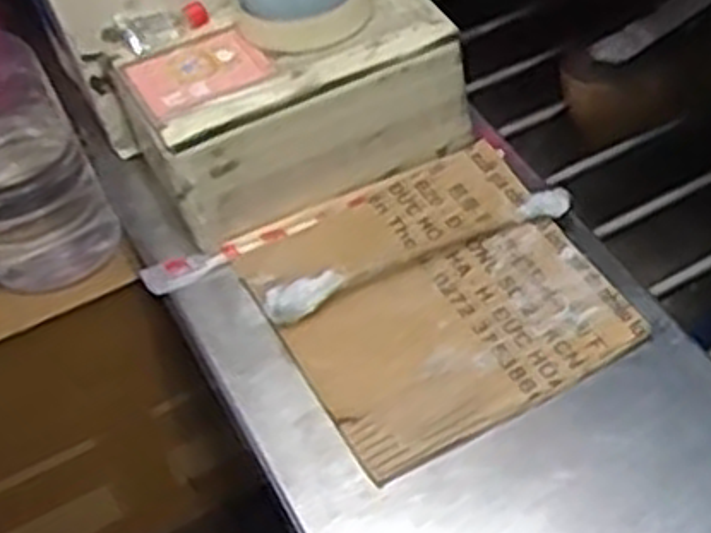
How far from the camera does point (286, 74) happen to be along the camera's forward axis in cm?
69.6

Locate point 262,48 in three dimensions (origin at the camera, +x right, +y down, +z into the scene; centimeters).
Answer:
(-5.2, -13.4, 71.1)

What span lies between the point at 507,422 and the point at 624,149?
0.287 meters

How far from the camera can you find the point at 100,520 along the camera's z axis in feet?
3.273

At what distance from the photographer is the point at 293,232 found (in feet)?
2.382

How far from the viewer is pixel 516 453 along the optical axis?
58.0cm

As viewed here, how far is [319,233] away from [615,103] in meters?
0.241

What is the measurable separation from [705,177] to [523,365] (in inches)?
9.88

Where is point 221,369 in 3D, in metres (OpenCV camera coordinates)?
(-0.071, 0.058, 0.658)

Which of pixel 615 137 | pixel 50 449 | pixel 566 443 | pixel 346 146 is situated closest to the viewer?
pixel 566 443

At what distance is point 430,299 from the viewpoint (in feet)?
2.145

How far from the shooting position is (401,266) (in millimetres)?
666

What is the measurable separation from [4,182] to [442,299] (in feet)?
1.110

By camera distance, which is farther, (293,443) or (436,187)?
(436,187)

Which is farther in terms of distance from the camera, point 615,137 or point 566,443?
point 615,137

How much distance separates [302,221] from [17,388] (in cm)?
26.6

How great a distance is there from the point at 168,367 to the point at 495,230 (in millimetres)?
331

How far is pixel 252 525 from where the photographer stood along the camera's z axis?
1.108 m

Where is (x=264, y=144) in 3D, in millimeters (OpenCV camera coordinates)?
(-50, -73, 692)

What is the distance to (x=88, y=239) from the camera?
86.6 cm

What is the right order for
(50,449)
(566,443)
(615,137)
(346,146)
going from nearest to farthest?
(566,443), (346,146), (615,137), (50,449)

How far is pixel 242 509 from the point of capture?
108.4 centimetres
